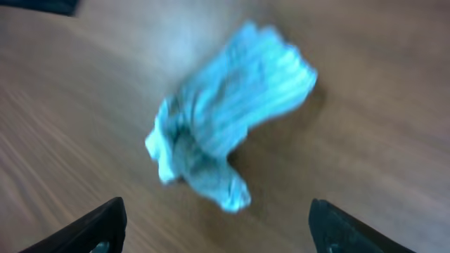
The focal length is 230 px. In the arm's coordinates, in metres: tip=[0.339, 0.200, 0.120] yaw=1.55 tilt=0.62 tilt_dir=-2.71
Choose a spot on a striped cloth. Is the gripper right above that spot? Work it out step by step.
Striped cloth: at (254, 84)
Going straight down, the gripper lands at: (264, 178)
Offset right in the picture ~ -0.002 m
Offset up in the picture ~ 0.081 m
Picture right, in the arm's axes = (cos(yaw), sin(yaw)) = (cos(1.55), sin(1.55)) = (0.021, 1.000)
Picture up, in the arm's axes = (-sin(yaw), cos(yaw)) = (-1.000, 0.021)
Move = offset right * picture right + offset up * picture up = -0.002 * (0.021, 1.000) + 0.081 * (-1.000, 0.021) = (-0.081, 0.000) m
New position = tip + move = (0.339, 0.200) + (-0.081, 0.000) = (0.258, 0.200) m
Distance to move = sqrt((-0.081)**2 + 0.000**2) = 0.081 m
Lined up (within 0.02 m)? 0.081 >= 0.02, so no
